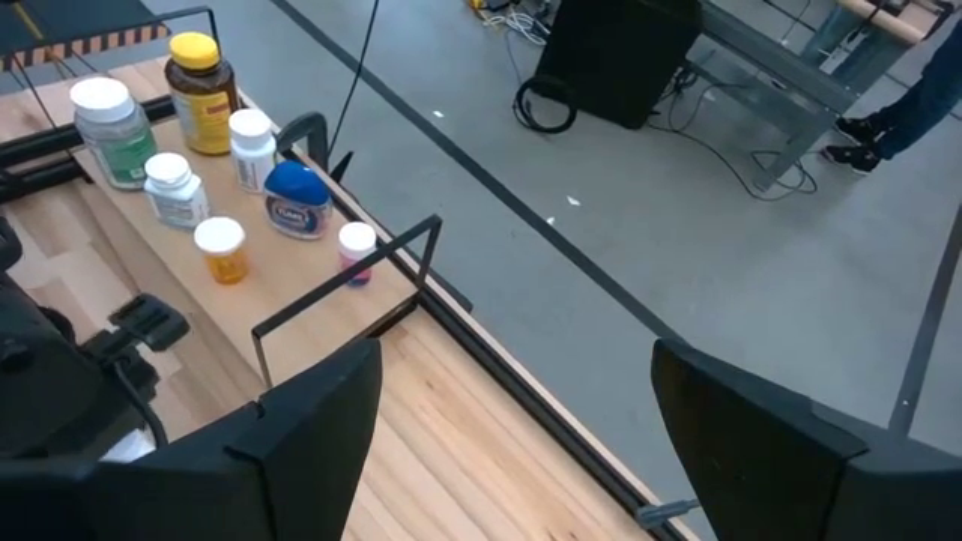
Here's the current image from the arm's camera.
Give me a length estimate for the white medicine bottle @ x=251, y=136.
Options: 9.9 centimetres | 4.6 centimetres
9.9 centimetres

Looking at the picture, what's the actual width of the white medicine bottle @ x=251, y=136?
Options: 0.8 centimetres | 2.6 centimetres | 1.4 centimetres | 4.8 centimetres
4.8 centimetres

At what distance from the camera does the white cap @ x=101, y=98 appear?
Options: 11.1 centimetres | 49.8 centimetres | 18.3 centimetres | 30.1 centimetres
49.8 centimetres

